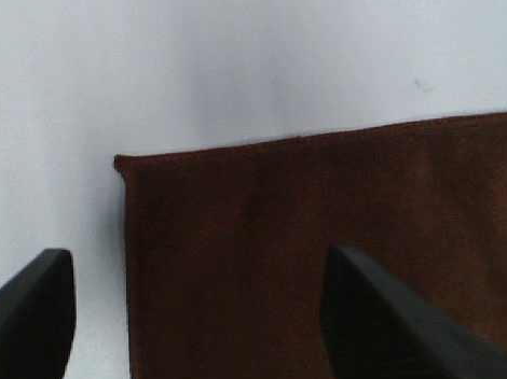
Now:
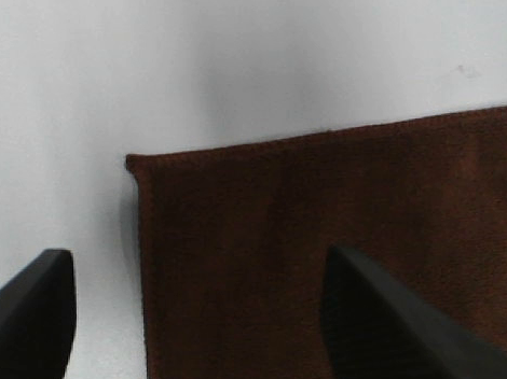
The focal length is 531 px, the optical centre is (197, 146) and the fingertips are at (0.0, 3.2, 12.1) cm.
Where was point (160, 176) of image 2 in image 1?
[146, 175]
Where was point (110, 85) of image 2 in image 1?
[103, 91]
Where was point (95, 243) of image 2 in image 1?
[85, 238]
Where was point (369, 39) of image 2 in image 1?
[337, 54]
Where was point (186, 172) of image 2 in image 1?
[169, 172]
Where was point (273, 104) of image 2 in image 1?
[250, 111]
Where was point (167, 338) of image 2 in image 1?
[149, 327]
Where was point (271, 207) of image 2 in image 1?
[246, 205]
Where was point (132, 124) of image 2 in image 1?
[122, 126]
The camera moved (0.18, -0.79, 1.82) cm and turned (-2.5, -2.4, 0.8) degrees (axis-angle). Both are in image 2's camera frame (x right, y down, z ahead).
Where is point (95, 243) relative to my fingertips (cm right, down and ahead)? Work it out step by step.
Match in image 1: (85, 238)
Lens distortion: small
With the camera's turn undone = (85, 238) rotated by (2.5, 2.4, -0.8) degrees = (110, 215)
Parallax in y = 215 - 243 = -28 px
Pixels from centre = 215 - 146 = 69 px
Depth = (focal length · move down - pixels from centre · move ahead) / parallax = (531 · (-0.79) - 69 · 1.82) / (-28) = (-419.49 - 125.58) / (-28) = -545.07 / (-28) = 19.5 cm
Right of the camera = (x - centre x) · depth / focal length = (95 - 197) · 19.5 / 531 = -3.7 cm
Down from the camera = (y - centre y) · depth / focal length = (243 - 146) · 19.5 / 531 = 3.6 cm
From the fingertips = (right, down, depth) - fingertips = (-3.7, 3.6, 19.5) - (0.0, 3.2, 12.1) = (-3.7, 0.4, 7.4) cm
Between the fingers? no
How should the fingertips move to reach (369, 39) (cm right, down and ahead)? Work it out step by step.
Match in image 1: (337, 54)
Lens distortion: small, but there's too little parallax to triangulate reliably
Estimated depth ≈ 19.6 cm
Right of the camera = (x - centre x) · depth / focal length = (369 - 197) · 19.6 / 531 = 6.3 cm
Down from the camera = (y - centre y) · depth / focal length = (39 - 146) · 19.6 / 531 = -3.9 cm
From the fingertips = (right, down, depth) - fingertips = (6.3, -3.9, 19.6) - (0.0, 3.2, 12.1) = (6.3, -7.1, 7.5) cm
Between the fingers? no
